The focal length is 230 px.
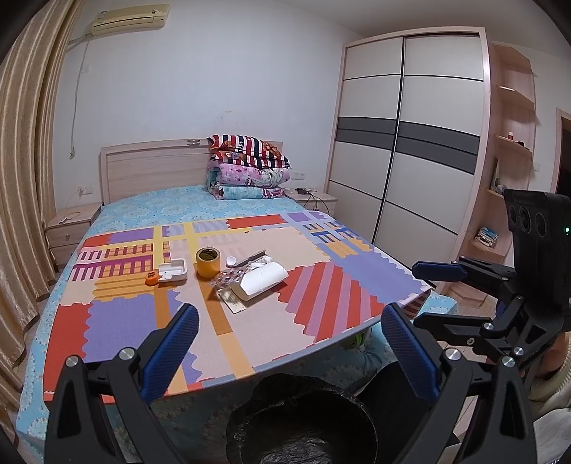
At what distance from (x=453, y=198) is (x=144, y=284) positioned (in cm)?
189.1

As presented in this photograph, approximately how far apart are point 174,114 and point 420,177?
2.174 metres

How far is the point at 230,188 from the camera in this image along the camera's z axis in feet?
5.672

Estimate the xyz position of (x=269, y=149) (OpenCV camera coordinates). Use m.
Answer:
(-0.131, -0.685, 1.812)

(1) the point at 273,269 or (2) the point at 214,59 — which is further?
(2) the point at 214,59

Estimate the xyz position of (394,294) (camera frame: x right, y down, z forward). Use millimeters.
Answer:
(229, 128, 425)

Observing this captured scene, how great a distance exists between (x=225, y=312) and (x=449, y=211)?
1769 mm

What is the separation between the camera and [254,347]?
0.931 ft

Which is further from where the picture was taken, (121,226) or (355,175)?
(355,175)

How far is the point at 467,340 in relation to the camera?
0.288ft

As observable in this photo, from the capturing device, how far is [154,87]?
56.36 inches

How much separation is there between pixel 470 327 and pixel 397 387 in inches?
16.44

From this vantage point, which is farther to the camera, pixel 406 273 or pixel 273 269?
pixel 406 273

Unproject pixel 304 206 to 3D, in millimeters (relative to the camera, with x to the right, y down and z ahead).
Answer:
(173, -238, 2118)

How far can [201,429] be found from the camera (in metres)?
0.325

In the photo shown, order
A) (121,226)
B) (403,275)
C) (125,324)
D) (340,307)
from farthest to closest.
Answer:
(121,226) > (403,275) > (340,307) > (125,324)

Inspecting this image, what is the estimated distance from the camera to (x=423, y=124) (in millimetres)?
1515

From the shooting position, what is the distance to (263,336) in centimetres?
30.5

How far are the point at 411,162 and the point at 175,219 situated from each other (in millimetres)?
1875

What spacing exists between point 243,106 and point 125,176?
4.138 ft

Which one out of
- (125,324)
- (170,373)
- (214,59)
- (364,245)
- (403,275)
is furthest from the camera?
(214,59)

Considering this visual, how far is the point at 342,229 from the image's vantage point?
27.50 inches

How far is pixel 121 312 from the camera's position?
11.27 inches
